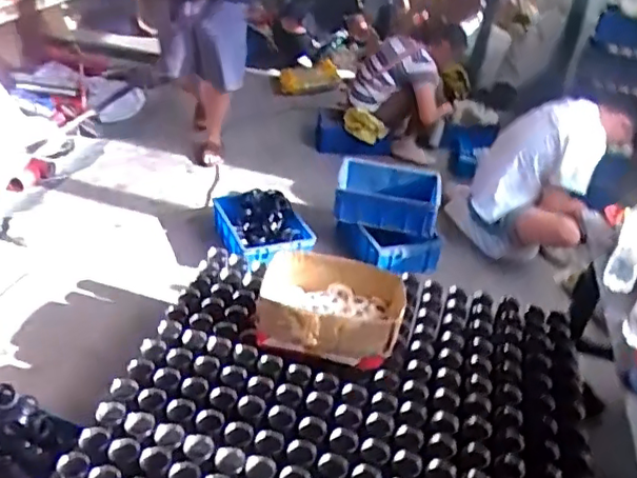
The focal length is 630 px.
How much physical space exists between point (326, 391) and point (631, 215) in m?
0.84

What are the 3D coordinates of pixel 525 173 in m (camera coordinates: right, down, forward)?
(0.899, -0.285, 2.794)

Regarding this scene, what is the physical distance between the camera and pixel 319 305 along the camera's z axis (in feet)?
6.16

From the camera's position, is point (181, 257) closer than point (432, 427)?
No

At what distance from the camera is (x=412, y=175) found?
284.4 cm

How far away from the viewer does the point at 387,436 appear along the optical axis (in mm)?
1531

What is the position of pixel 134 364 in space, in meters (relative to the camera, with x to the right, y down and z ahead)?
(-0.483, 0.330, 1.645)

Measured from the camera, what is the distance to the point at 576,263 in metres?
2.74

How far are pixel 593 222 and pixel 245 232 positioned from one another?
52.90 inches

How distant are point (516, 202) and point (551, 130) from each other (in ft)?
1.12

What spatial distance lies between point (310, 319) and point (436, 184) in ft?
4.24

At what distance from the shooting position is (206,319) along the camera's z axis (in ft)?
5.97

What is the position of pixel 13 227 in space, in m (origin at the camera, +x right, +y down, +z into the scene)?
(-1.257, -0.045, 2.566)

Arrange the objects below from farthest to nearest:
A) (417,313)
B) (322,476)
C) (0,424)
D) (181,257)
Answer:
(181,257) → (417,313) → (0,424) → (322,476)

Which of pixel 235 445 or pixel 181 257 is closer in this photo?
pixel 235 445

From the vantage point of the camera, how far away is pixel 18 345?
2.07 meters

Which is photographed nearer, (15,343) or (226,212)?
(15,343)

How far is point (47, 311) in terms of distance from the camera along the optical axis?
2260 mm

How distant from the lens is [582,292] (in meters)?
1.98

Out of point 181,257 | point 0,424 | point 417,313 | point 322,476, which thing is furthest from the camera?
point 181,257

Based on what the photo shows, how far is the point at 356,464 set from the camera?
1.47m

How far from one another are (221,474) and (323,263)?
66.8 centimetres

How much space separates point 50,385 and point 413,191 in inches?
66.22
